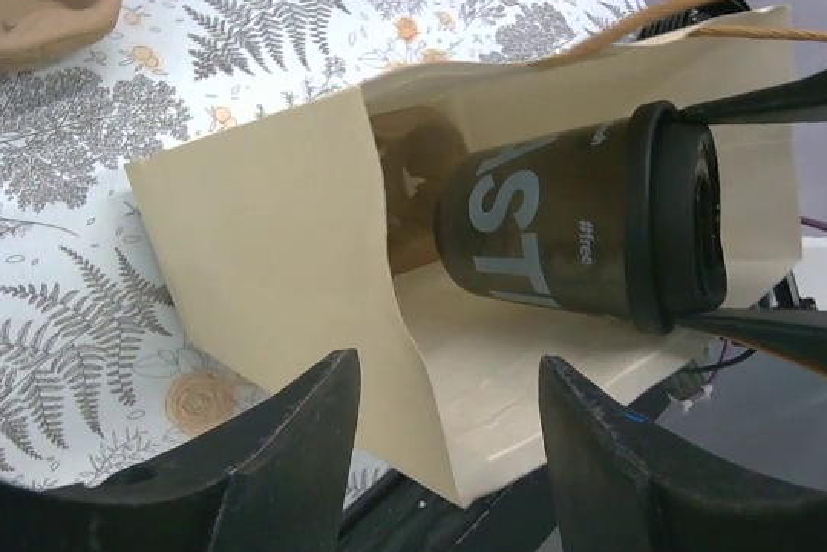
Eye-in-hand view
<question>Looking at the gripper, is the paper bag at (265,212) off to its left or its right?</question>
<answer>Aligning the TCP with the paper bag at (265,212) requires a shift to the left.</answer>
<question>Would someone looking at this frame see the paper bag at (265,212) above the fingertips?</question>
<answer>Yes.</answer>
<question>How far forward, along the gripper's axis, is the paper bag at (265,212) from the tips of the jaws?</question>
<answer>The axial distance from the jaws to the paper bag at (265,212) is 6.6 cm.</answer>
